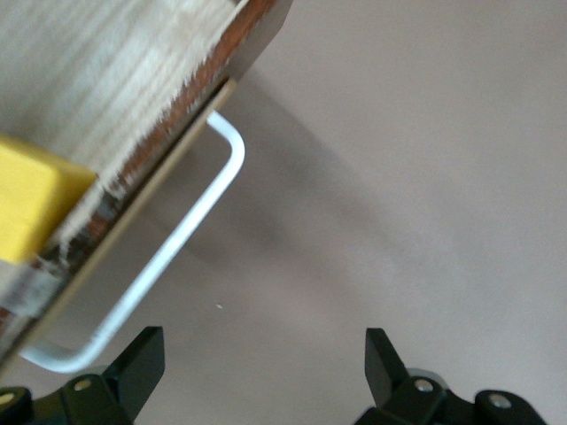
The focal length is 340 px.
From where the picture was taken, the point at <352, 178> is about 359 mm away.
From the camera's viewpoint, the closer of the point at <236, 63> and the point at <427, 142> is the point at <236, 63>.
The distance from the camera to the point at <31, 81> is 213 mm.
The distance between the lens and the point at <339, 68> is 348 mm.
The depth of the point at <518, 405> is 94 mm.
